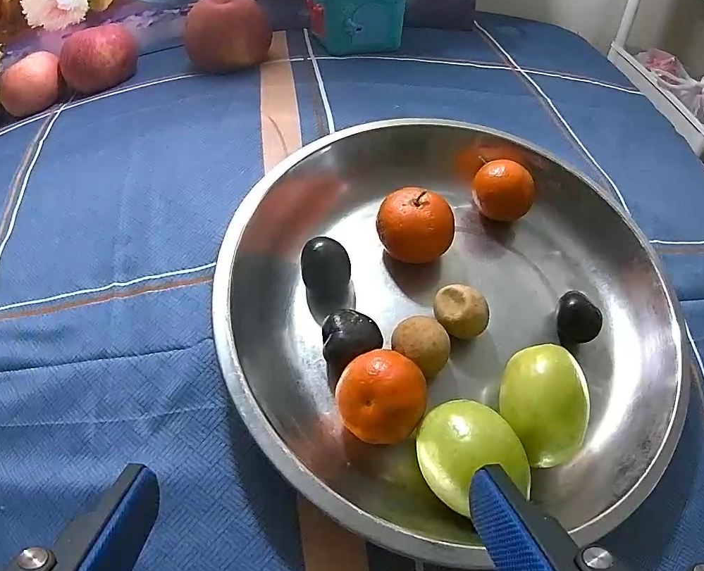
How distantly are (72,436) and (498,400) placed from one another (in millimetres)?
204

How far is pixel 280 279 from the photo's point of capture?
209 mm

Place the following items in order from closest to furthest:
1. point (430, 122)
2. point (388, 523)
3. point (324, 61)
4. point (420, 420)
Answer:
point (388, 523), point (420, 420), point (430, 122), point (324, 61)

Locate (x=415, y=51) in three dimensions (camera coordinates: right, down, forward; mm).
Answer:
(65, -231, 376)

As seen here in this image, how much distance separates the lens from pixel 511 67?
37.7 cm

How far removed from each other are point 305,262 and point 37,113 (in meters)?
0.361

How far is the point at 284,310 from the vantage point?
8.04 inches

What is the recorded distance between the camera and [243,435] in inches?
6.78

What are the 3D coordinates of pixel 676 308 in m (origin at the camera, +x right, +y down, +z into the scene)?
(0.176, 0.004, 0.186)

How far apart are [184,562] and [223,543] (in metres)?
0.019

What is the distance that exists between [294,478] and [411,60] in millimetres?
364

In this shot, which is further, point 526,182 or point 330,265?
point 526,182

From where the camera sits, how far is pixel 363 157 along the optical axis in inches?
9.63

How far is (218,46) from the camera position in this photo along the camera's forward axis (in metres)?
0.313

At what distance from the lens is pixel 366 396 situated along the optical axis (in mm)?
158

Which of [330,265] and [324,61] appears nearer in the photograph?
[330,265]

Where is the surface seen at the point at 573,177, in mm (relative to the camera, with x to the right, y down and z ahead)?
(136, -70, 236)

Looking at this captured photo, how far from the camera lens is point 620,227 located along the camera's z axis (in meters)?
0.220

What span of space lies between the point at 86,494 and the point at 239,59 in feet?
1.114

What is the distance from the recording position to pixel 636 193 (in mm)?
284

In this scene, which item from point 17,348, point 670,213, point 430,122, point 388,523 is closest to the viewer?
point 388,523

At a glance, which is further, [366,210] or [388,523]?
[366,210]

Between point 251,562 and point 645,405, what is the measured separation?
7.74 inches
